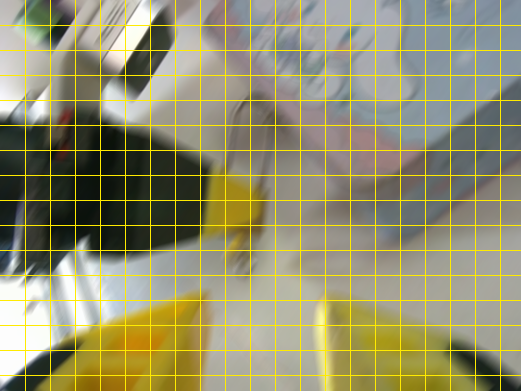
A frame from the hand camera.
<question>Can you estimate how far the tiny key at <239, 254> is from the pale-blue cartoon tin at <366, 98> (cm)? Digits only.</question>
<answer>12.2</answer>
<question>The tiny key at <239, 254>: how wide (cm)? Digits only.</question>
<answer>1.5</answer>
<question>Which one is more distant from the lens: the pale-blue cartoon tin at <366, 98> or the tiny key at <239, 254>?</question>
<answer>tiny key</answer>
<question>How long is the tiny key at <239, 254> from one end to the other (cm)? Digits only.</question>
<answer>2.2</answer>
